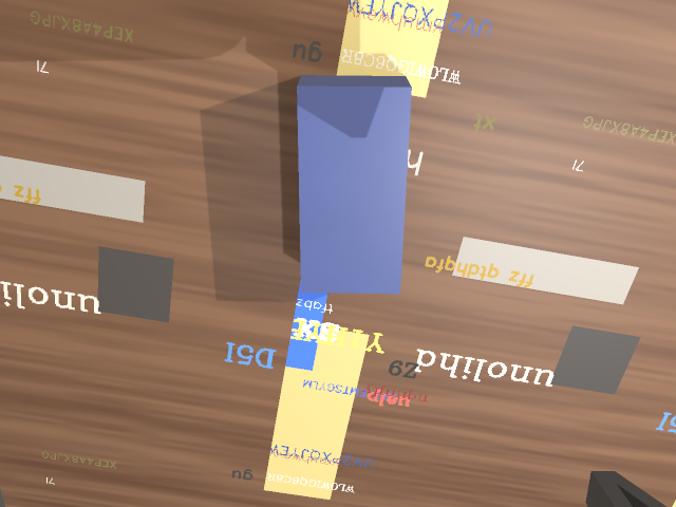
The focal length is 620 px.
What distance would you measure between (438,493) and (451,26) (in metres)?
0.212

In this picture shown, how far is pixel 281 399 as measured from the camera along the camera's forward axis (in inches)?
10.84

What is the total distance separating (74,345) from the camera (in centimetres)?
26.5

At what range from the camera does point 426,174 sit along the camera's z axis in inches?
9.09

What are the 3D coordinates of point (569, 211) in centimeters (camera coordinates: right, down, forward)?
(8.9, -1.6, 23.6)

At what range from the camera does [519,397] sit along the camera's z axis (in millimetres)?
273

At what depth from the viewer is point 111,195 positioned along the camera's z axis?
236 mm

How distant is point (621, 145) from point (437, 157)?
6.7cm

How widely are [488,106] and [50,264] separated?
0.596ft

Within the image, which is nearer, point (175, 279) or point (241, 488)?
point (175, 279)

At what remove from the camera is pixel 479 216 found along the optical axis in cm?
23.7

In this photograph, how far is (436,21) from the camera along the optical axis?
0.208 metres

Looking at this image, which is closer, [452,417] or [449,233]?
[449,233]

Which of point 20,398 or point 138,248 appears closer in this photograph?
point 138,248

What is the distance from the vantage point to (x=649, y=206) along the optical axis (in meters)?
0.235

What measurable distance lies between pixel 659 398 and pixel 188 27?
247mm

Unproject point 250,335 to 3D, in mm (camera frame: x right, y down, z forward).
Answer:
(-37, 35, 261)
